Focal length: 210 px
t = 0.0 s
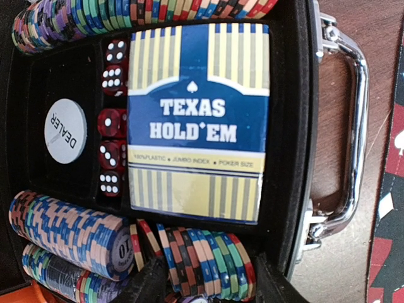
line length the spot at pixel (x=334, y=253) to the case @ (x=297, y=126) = 3.8 inches
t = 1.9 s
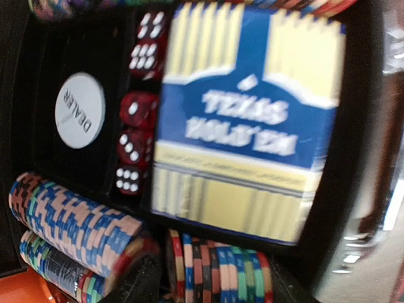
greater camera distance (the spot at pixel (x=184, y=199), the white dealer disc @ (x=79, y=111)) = The white dealer disc @ (x=79, y=111)
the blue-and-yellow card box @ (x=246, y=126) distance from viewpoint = 2.8 inches
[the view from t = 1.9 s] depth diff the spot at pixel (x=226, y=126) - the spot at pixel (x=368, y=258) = -0.9 inches
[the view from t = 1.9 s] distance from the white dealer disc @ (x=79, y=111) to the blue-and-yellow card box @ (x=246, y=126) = 4.1 inches
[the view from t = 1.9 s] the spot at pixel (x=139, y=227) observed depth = 3.3 inches
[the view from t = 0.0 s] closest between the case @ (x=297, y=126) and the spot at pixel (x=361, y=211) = The case @ (x=297, y=126)
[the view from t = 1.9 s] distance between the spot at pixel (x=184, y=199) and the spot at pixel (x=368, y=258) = 4.7 inches
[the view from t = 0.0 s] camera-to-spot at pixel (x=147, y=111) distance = 3.7 inches
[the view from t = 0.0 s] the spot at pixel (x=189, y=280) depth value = 3.3 inches
